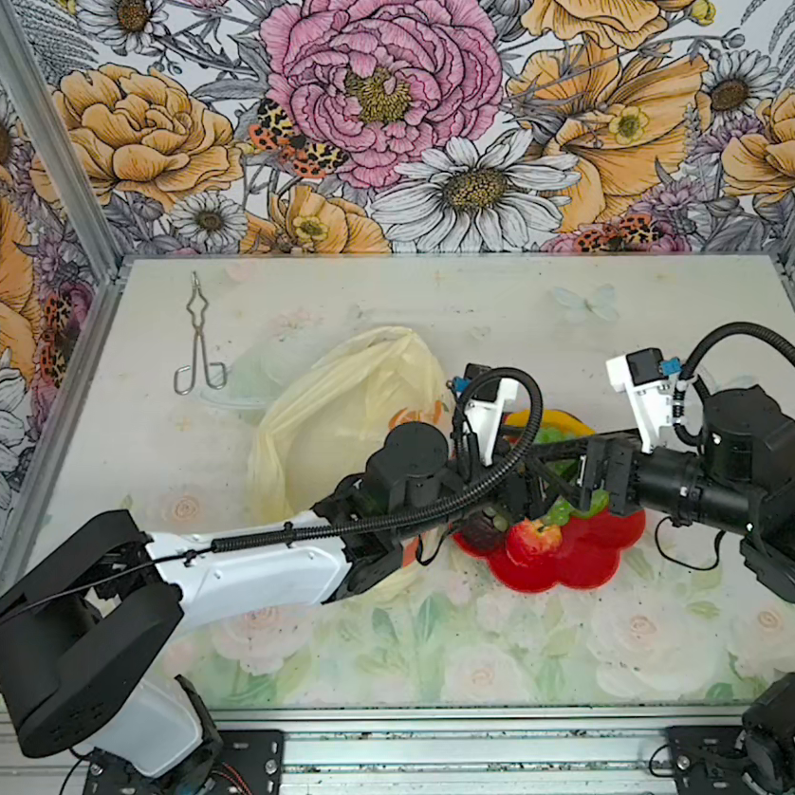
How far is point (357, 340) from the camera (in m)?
1.039
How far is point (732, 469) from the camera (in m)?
0.563
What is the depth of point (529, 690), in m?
0.807
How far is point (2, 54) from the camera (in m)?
0.944
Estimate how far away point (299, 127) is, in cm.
108.5
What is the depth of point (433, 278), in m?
1.228
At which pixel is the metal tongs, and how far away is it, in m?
(196, 305), 1.179 m
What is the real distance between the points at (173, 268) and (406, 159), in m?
0.455
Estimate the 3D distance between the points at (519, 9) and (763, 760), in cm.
89.1
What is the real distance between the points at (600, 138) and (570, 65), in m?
0.137
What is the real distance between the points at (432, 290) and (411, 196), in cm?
16.2
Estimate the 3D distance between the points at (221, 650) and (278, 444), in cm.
24.3
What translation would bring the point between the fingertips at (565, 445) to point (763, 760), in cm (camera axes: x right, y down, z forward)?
16.7, 27.9, -8.3
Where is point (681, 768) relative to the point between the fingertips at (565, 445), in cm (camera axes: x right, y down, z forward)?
11.9, 33.5, -0.4
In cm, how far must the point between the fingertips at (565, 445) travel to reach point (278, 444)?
36.8
